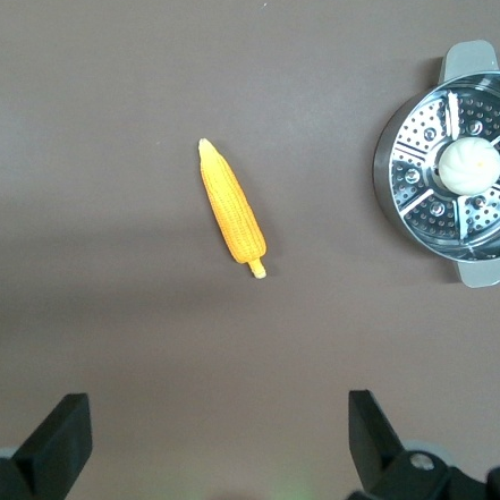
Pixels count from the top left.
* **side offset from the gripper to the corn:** 0.3 centimeters to the right
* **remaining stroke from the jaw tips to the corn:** 43.7 centimeters
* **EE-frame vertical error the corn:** 1.9 centimeters up
